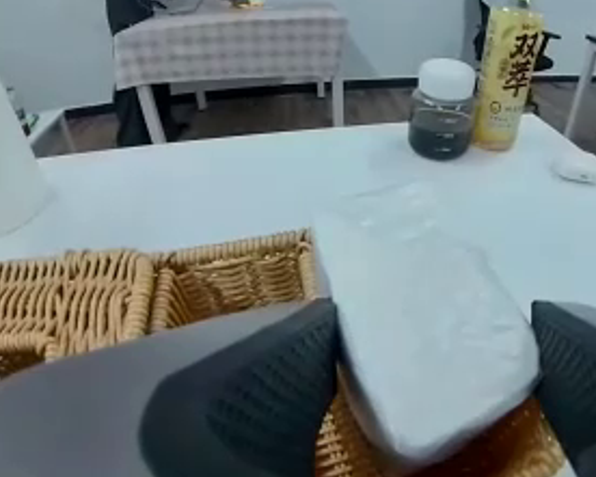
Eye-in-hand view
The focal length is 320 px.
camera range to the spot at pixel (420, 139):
33 cm.
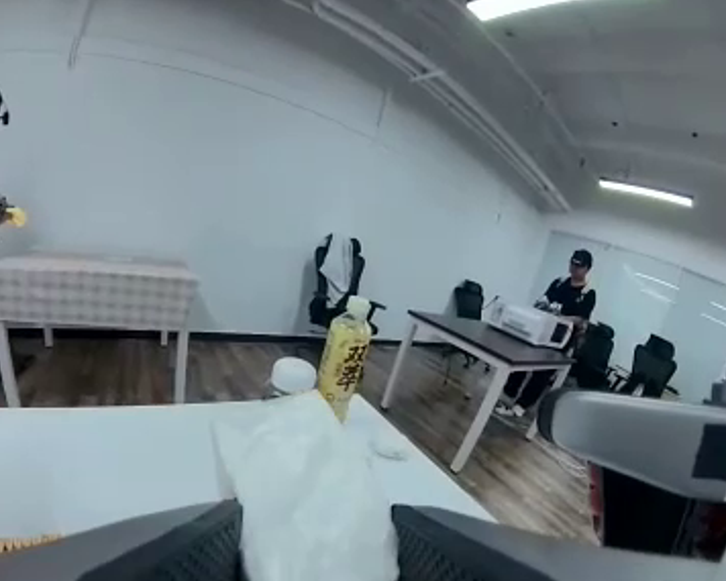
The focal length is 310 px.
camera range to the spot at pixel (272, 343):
277 cm.
